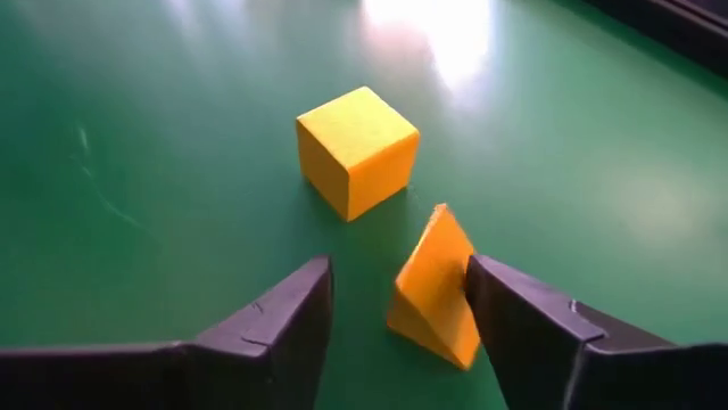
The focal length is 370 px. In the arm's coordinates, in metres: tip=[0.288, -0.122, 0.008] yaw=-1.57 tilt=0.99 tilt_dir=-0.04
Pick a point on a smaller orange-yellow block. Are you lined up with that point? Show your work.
Smaller orange-yellow block: at (433, 284)
Spot straight below the gripper: (408, 270)
Error right in the picture ≈ 0.007 m
Error up in the picture ≈ -0.004 m
Picture right, in the arm's axes = (cos(yaw), sin(yaw)) = (cos(-1.57), sin(-1.57)) = (0.001, -1.000)
Picture up, in the arm's axes = (-sin(yaw), cos(yaw)) = (1.000, 0.001)
Move = error right · picture right + error up · picture up = 0.007 · (0.001, -1.000) + (-0.004) · (1.000, 0.001) = (-0.004, -0.007) m
Goal = tip + move = (0.288, -0.122) + (-0.004, -0.007) = (0.284, -0.129) m
Length of the move = √((-0.004)² + (-0.007)²) = 0.008 m
Lined up (within 0.02 m)? 0.008 < 0.02, so yes
